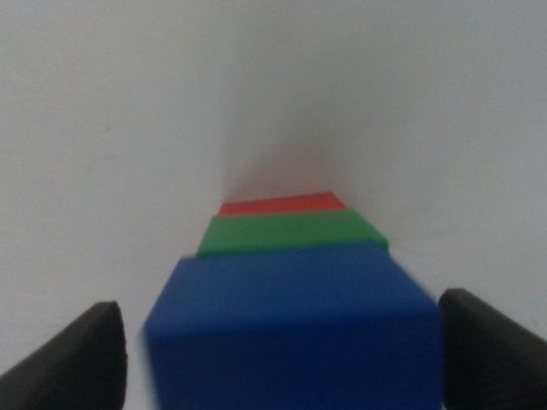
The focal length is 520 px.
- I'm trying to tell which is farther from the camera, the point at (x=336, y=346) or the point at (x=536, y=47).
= point at (x=536, y=47)
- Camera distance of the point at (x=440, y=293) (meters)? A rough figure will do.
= 0.24
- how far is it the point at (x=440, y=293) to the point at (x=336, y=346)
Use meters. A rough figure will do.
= 0.14
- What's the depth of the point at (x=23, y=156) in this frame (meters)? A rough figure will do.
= 0.23
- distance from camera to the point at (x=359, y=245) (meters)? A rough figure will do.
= 0.18
